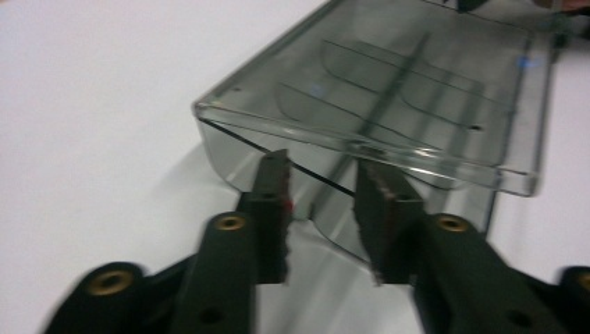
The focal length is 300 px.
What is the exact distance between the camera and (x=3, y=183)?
161mm

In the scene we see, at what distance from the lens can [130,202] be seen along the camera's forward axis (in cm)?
15.6

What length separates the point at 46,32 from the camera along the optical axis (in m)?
0.256

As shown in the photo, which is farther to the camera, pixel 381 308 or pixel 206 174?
pixel 206 174

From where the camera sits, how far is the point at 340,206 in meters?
0.156

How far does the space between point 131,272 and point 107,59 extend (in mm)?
233

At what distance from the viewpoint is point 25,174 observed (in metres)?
0.165

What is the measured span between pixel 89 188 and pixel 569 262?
246 mm

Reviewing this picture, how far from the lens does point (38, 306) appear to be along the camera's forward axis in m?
0.125

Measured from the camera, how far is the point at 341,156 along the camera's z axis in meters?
0.175

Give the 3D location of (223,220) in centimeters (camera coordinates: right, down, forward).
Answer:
(-1.8, 1.3, 7.4)

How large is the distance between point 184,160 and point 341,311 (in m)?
0.116

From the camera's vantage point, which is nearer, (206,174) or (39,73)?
(206,174)

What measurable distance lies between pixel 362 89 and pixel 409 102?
0.111 feet

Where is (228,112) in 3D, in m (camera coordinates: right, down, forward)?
(-0.028, -0.024, 0.130)

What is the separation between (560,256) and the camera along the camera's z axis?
5.78 inches

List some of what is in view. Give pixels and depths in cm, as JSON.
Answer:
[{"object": "box", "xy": [418, 84], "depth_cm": 22.2}]

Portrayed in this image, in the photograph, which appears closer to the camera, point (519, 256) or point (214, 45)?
point (519, 256)
